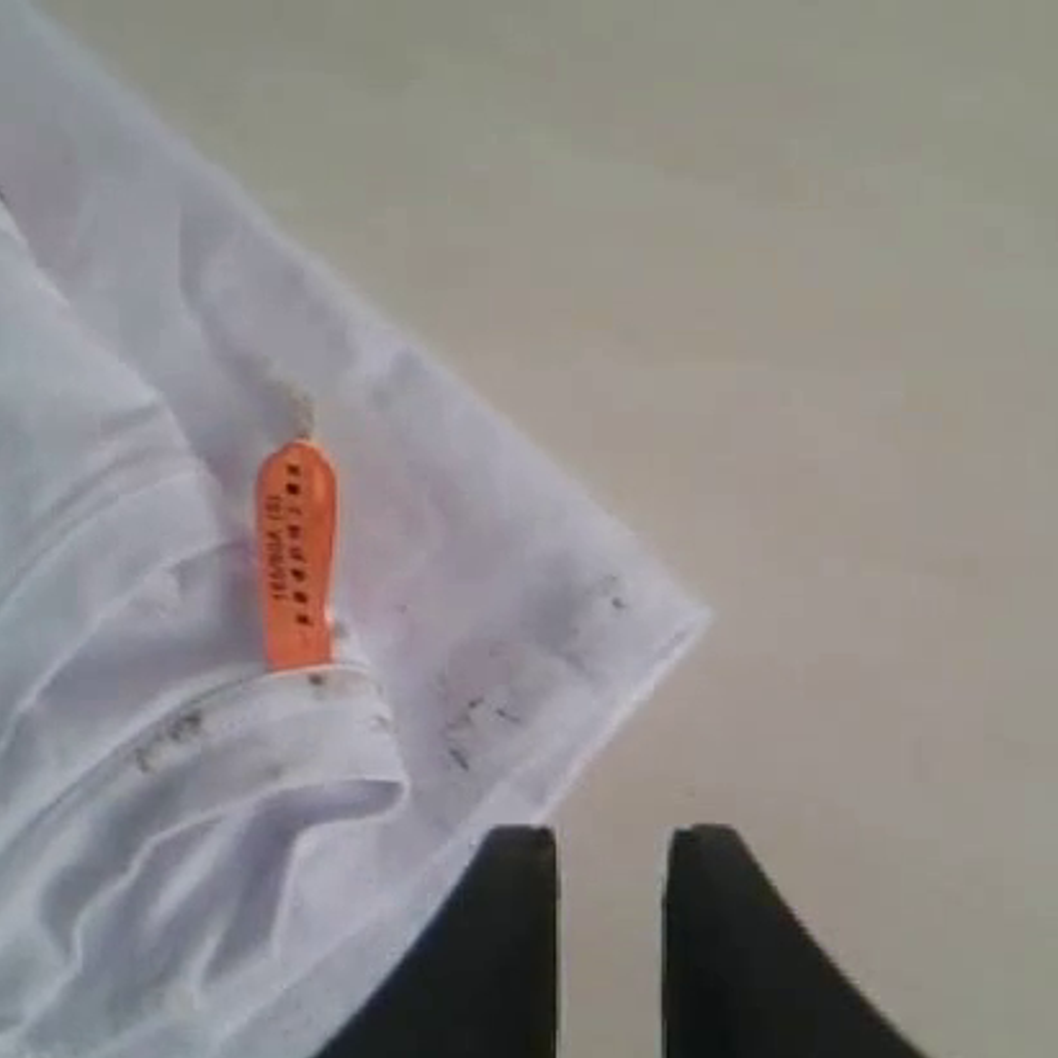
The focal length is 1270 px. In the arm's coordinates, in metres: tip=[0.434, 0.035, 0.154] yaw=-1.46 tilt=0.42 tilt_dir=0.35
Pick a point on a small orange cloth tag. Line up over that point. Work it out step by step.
Small orange cloth tag: at (297, 552)
Spot straight below the gripper: (670, 740)
Gap right in the image: about -0.087 m
Gap up in the image: about 0.043 m
Image right, in the arm's axes = (cos(yaw), sin(yaw)) = (cos(-1.46), sin(-1.46)) = (0.111, -0.994)
Image up, in the arm's axes = (-sin(yaw), cos(yaw)) = (0.994, 0.111)
Move = gap right * image right + gap up * image up = -0.087 * (0.111, -0.994) + 0.043 * (0.994, 0.111) = (0.033, 0.091) m
New position = tip + move = (0.434, 0.035) + (0.033, 0.091) = (0.467, 0.126) m
Length of the move = sqrt(0.033^2 + 0.091^2) = 0.097 m
Lined up to begin with (within 0.02 m)? 0.097 >= 0.02, so no
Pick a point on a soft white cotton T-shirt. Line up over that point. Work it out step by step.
Soft white cotton T-shirt: at (75, 776)
Spot straight below the gripper: (670, 740)
Gap right in the image: about -0.126 m
Gap up in the image: about -0.007 m
Image right, in the arm's axes = (cos(yaw), sin(yaw)) = (cos(-1.46), sin(-1.46)) = (0.111, -0.994)
Image up, in the arm's axes = (-sin(yaw), cos(yaw)) = (0.994, 0.111)
Move = gap right * image right + gap up * image up = -0.126 * (0.111, -0.994) + (-0.007) * (0.994, 0.111) = (-0.021, 0.124) m
New position = tip + move = (0.434, 0.035) + (-0.021, 0.124) = (0.413, 0.159) m
Length of the move = sqrt((-0.021)^2 + 0.124^2) = 0.126 m
Lined up to begin with (within 0.02 m)? 0.126 >= 0.02, so no
